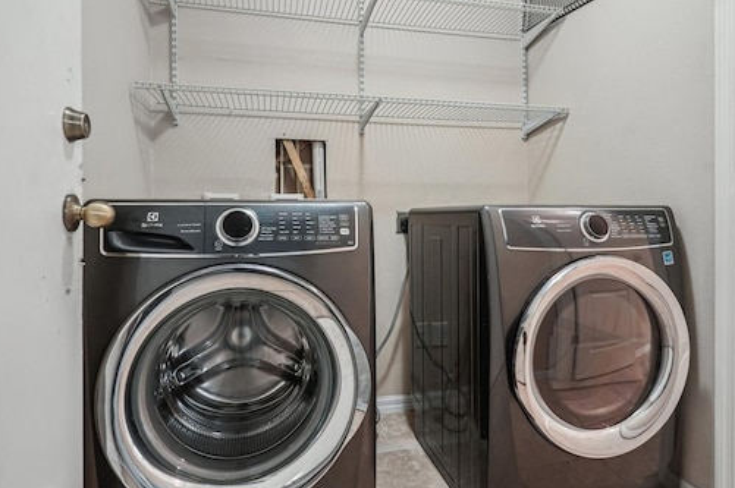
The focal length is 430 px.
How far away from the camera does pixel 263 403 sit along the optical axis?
121 centimetres

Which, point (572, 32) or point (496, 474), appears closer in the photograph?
point (496, 474)

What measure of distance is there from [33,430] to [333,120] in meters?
1.68

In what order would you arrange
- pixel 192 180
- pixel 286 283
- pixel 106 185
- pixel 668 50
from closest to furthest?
pixel 286 283 < pixel 106 185 < pixel 668 50 < pixel 192 180

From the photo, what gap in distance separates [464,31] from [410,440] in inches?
76.8

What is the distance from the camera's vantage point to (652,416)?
130cm

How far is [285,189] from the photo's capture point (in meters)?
1.98

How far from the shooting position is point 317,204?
3.53 feet

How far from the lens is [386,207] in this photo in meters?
2.07

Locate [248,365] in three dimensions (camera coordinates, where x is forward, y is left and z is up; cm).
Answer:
(125, 35, -35)

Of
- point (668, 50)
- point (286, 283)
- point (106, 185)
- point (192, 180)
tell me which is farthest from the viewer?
point (192, 180)

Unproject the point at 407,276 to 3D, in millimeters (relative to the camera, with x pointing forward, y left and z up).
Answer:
(2106, -190, -154)

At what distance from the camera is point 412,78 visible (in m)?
2.08

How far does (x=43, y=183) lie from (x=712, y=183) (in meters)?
1.65

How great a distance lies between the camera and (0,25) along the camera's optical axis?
0.48 meters

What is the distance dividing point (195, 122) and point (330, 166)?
2.08 ft

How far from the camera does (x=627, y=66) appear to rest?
1608 millimetres

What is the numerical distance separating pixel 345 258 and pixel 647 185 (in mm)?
1173

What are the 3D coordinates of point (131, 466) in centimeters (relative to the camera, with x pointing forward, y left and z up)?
(92, 51, -48)

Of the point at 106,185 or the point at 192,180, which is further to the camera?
the point at 192,180

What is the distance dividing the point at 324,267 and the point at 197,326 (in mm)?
463

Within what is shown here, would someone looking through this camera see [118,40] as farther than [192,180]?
No

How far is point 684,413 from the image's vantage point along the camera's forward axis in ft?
4.59
